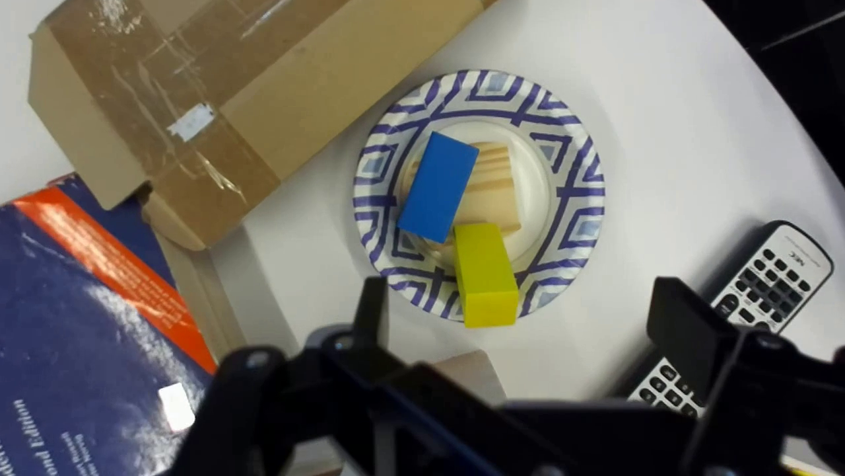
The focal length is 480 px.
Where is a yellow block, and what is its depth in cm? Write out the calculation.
Position in the image: (486, 265)
Endpoints: (458, 279), (512, 270)
Size in pixels = √((512 - 458)² + (279 - 270)²) = 55 px
Physical size ≈ 3.1 cm
Distance = focal length · physical size / size in pixels = 480 · 3.1 / 55 = 27.1 cm
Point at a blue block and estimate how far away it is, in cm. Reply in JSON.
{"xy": [439, 187], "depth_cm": 28.0}
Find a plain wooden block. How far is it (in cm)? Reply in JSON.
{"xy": [493, 191], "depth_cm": 31.0}
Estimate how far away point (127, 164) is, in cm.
24.3
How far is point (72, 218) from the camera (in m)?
0.268
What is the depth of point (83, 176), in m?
0.253
